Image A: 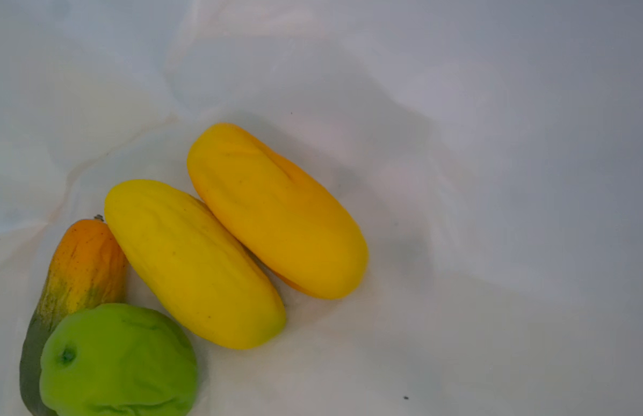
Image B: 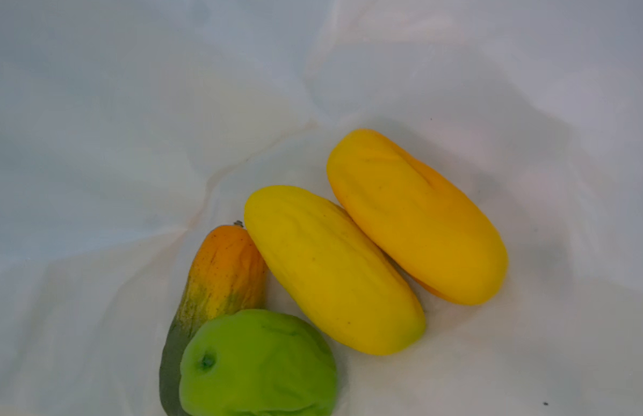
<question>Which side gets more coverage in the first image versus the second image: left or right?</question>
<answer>right</answer>
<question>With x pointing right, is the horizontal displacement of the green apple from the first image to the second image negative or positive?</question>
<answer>positive</answer>
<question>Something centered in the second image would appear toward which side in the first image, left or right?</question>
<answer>left</answer>
